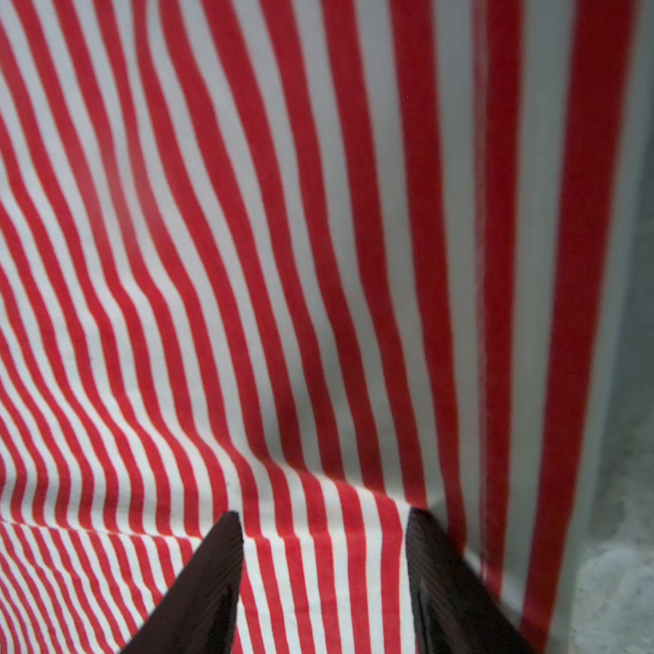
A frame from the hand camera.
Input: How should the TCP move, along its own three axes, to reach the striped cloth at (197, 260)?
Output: 1.1 in to the left, 2.4 in up, 0.8 in forward
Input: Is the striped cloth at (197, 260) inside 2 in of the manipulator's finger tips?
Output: no
